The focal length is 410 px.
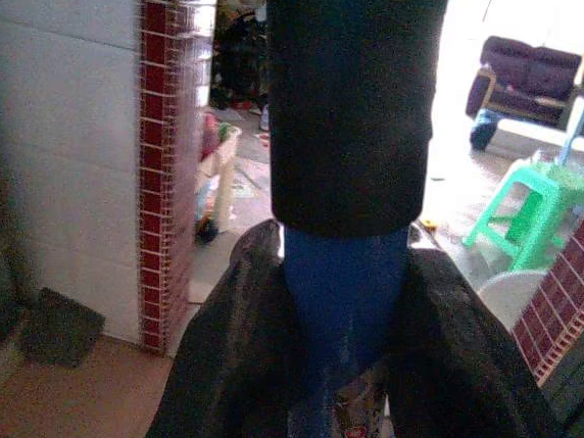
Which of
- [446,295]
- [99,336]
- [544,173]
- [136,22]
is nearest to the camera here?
[446,295]

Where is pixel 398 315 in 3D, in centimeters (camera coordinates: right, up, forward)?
(1.9, -1.7, 7.3)

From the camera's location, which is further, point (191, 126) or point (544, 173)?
point (544, 173)

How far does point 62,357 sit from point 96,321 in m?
0.096

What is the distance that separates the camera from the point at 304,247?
64mm

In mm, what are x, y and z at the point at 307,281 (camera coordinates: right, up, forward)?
(3, -10, 66)

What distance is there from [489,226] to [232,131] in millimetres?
1013

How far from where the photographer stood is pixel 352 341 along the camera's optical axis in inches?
2.76

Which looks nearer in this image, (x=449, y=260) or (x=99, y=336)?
(x=449, y=260)

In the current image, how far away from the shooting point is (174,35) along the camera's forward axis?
0.623m

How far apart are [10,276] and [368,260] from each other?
3.252 ft

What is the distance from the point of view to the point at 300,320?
2.72 inches

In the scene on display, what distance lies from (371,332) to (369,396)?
1.7 centimetres

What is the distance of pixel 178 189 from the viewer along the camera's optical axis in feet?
2.620

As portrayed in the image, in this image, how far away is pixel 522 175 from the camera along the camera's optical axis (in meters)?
1.401

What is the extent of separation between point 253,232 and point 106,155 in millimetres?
741

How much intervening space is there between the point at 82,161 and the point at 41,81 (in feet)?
0.485

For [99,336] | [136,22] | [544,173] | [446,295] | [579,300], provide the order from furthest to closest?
[544,173]
[99,336]
[579,300]
[136,22]
[446,295]

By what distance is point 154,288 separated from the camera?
2.828ft

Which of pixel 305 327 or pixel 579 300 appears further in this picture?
pixel 579 300

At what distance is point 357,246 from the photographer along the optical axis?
6.2 centimetres

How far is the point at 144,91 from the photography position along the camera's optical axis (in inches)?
26.22

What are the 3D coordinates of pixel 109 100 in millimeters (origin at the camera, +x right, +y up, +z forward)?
(-305, 198, 687)
